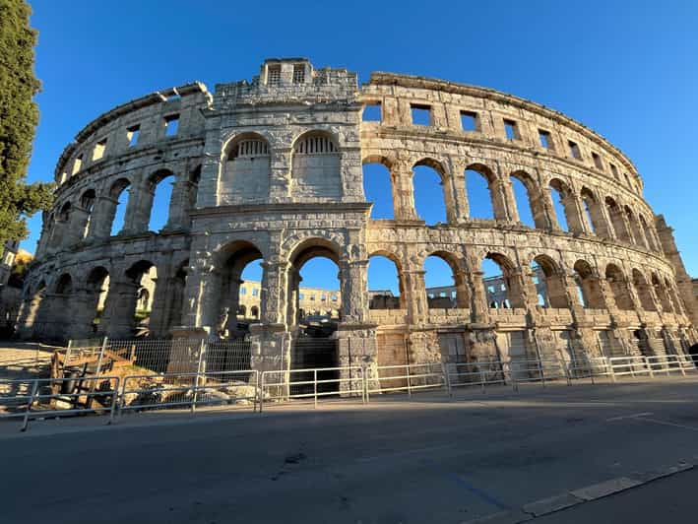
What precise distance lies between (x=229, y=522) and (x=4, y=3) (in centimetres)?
1880

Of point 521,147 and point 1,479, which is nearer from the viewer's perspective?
point 1,479

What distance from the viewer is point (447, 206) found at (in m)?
16.1

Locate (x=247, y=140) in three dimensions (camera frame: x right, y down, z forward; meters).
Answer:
(-5.15, -6.17, 14.59)

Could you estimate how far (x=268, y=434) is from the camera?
16.2ft

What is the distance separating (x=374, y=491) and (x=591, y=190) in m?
24.6

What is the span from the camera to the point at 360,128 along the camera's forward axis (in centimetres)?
1581

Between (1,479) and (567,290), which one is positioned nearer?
(1,479)

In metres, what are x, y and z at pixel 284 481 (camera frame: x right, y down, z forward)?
(-0.69, 2.33, 3.05)

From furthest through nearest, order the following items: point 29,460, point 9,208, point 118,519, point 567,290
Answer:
point 567,290
point 9,208
point 29,460
point 118,519

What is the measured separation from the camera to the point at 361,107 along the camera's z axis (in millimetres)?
14352

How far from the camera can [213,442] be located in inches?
179

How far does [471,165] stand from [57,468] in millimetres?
19273

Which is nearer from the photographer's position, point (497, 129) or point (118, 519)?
point (118, 519)

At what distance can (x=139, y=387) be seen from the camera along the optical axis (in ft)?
31.6

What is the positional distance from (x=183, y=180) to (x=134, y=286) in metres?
6.41

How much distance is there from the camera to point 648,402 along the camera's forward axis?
6898 millimetres

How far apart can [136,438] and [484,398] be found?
8.55 m

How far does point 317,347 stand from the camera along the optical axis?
1295 cm

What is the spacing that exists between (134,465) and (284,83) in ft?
54.2

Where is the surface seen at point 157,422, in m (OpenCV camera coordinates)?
(-4.24, 3.53, 6.34)

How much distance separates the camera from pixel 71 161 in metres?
22.0

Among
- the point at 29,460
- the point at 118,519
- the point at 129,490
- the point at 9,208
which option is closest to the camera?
the point at 118,519
